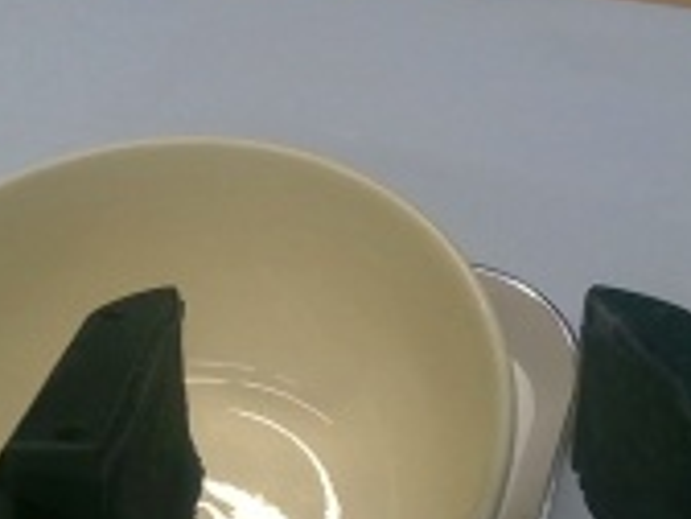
> Along the viewing direction, how far away is the cream bowl located at (294, 426)? (Unit: centimetres)
Roughly 19.7 cm.
> The small square plate located at (536, 405) is how far from the camera? (Unit: centimetres)
Roughly 21.7 cm.
> I want to know how far the spot at (569, 290) is from the camera. (Unit: centimetres)
Roughly 24.7 cm.
> Camera-wise, the spot at (294, 451) or the spot at (417, 18), which is closer?
The spot at (294, 451).
> So how far away from us is the spot at (228, 117) in this picture? (Unit: centimetres)
Roughly 30.2 cm.
